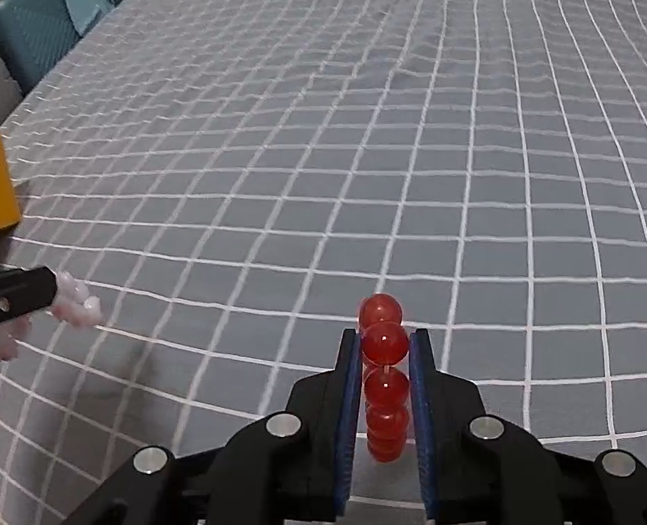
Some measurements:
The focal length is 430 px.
nearer the camera, the spot at pixel column 292, row 199 or the spot at pixel column 369, row 322	spot at pixel column 369, row 322
the spot at pixel column 249, row 498 camera distance (m)	0.059
the spot at pixel column 319, row 104 vs the spot at pixel column 300, row 330 farther	spot at pixel column 319, row 104
